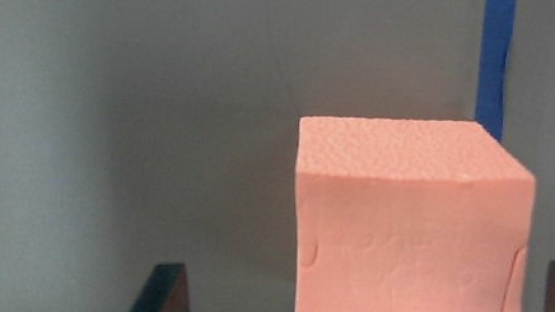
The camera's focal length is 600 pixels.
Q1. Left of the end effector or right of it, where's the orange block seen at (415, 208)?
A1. right

